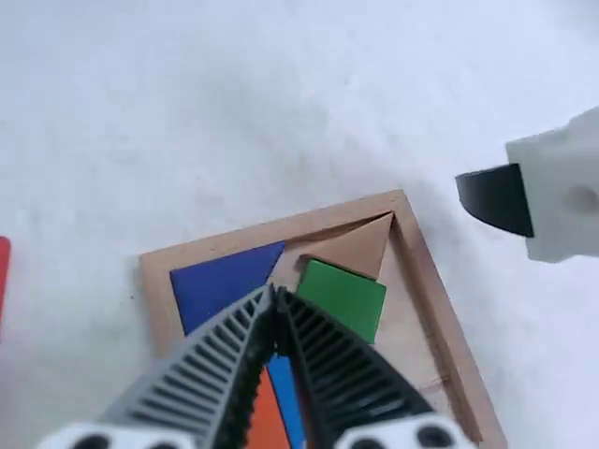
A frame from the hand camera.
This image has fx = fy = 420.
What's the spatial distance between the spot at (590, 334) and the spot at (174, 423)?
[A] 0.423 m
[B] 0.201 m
B
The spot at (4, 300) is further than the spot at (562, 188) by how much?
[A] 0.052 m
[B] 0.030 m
B
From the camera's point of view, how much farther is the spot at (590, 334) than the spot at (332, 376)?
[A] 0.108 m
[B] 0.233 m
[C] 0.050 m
A
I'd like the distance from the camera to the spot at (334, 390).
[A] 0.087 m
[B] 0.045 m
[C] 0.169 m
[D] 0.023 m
A
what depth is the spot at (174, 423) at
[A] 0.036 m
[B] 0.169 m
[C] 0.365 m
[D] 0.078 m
D
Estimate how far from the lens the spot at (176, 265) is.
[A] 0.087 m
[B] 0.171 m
B
